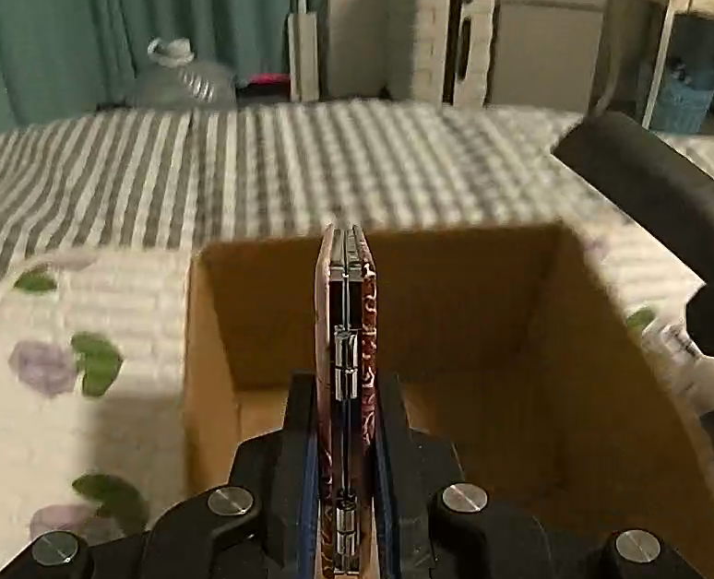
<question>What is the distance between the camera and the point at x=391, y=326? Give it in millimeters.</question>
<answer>304</answer>
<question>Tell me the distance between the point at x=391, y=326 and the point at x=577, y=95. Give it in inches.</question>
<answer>73.8</answer>
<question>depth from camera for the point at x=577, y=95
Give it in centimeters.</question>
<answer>185.5</answer>
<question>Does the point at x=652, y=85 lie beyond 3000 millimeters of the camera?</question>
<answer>no</answer>
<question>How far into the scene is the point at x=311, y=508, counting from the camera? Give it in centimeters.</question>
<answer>8.2</answer>
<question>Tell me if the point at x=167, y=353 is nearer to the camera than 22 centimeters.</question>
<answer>no</answer>
